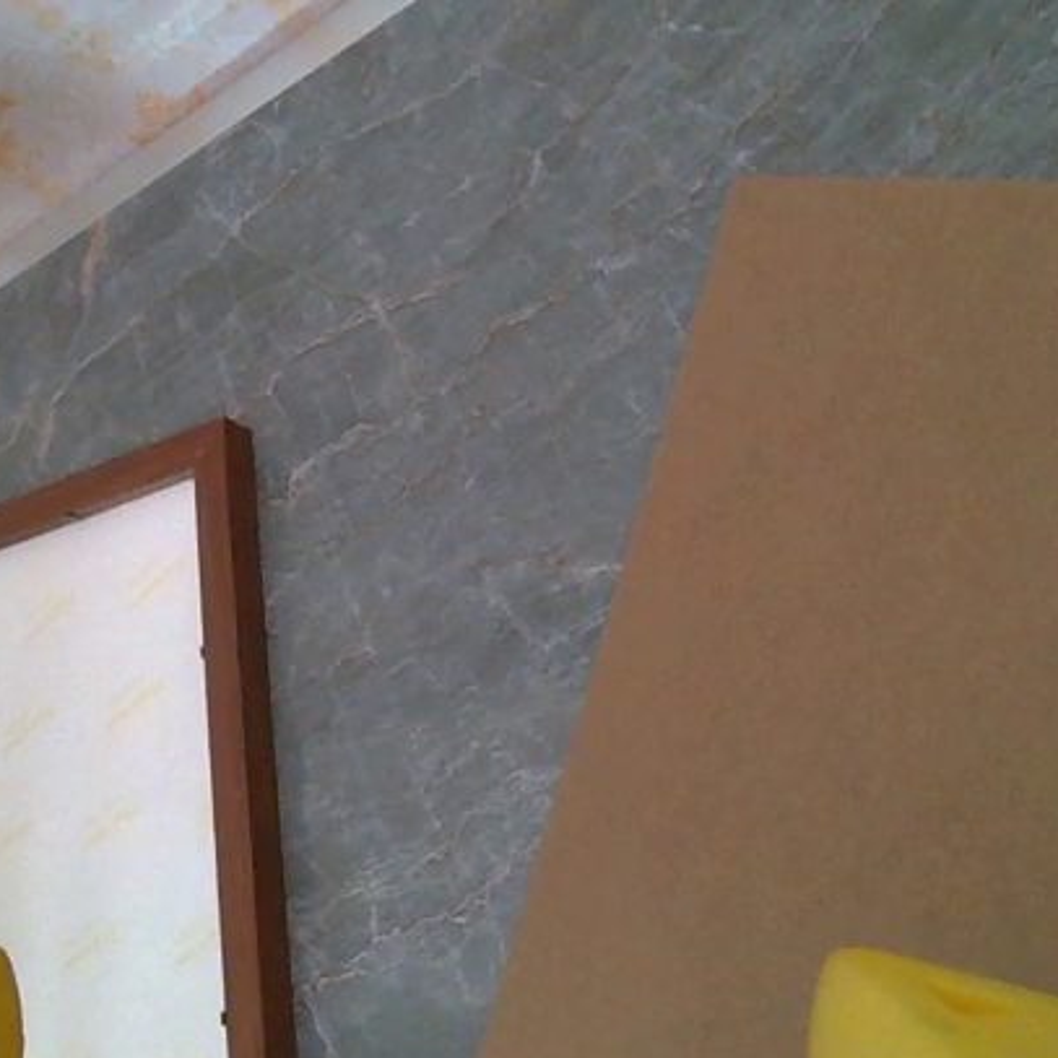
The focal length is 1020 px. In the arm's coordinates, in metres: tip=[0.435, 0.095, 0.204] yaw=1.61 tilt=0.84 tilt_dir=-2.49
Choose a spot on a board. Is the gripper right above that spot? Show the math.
Board: at (924, 653)
Where the gripper would land: (822, 887)
Gap right in the picture: about 0.027 m
Gap up in the picture: about 0.055 m
Picture right, in the arm's axes = (cos(yaw), sin(yaw)) = (cos(1.61), sin(1.61)) = (-0.039, 0.999)
Picture up, in the arm's axes = (-sin(yaw), cos(yaw)) = (-0.999, -0.039)
Move = gap right * picture right + gap up * picture up = 0.027 * (-0.039, 0.999) + 0.055 * (-0.999, -0.039) = (-0.056, 0.025) m
New position = tip + move = (0.435, 0.095) + (-0.056, 0.025) = (0.379, 0.120) m
Length of the move = sqrt((-0.056)^2 + 0.025^2) = 0.061 m
Lined up (within 0.02 m)? 0.061 >= 0.02, so no
